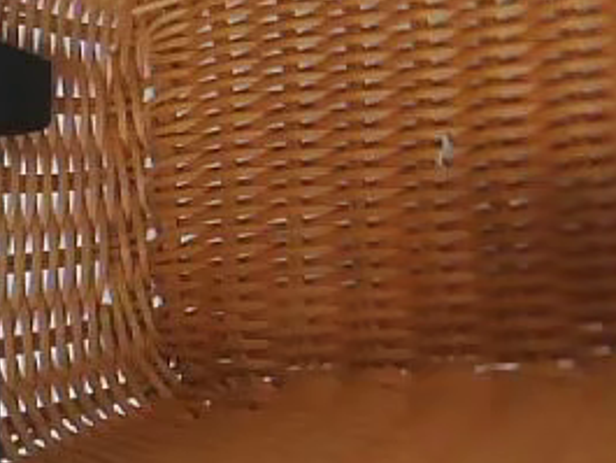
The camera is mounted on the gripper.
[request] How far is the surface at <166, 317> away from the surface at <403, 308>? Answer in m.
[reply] 0.081 metres
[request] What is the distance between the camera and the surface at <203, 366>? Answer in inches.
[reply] 14.3 inches
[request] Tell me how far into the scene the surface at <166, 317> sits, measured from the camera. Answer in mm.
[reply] 372 millimetres
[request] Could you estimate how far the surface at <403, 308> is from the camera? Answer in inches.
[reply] 13.0 inches
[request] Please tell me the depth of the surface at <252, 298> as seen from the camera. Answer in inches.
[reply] 14.2 inches
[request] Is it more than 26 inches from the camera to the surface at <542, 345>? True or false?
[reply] False
